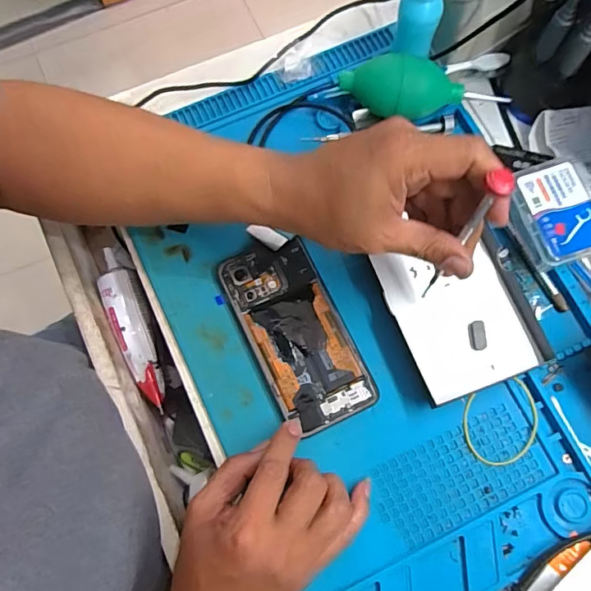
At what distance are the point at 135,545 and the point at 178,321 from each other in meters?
0.174

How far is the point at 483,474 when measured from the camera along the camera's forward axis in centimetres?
35.2

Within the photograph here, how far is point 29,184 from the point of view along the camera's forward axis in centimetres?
34.7

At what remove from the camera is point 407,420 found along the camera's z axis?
1.206ft

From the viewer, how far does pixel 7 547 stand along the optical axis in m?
0.255

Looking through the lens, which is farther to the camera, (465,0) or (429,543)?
(465,0)

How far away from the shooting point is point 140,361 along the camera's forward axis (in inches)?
17.36

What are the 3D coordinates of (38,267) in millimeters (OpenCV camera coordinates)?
(-663, -67, 1268)

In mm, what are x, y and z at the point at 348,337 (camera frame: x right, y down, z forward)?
(43, 35, 384)

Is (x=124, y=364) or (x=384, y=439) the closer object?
(x=384, y=439)

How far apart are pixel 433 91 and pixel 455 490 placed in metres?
0.328

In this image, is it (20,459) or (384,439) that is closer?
(20,459)

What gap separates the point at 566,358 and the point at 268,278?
25.3cm

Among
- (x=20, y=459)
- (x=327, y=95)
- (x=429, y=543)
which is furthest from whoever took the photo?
(x=327, y=95)

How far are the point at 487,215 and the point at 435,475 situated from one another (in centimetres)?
19.8

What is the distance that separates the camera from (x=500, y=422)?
364mm

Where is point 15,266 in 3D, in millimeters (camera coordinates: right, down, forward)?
(-716, -69, 1260)

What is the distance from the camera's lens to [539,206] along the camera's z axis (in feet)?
1.247

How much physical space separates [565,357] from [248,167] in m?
0.288

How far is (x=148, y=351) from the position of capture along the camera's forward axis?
0.442m

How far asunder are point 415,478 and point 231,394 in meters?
0.160

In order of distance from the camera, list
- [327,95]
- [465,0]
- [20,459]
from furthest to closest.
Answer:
[327,95]
[465,0]
[20,459]

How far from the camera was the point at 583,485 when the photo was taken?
13.54 inches
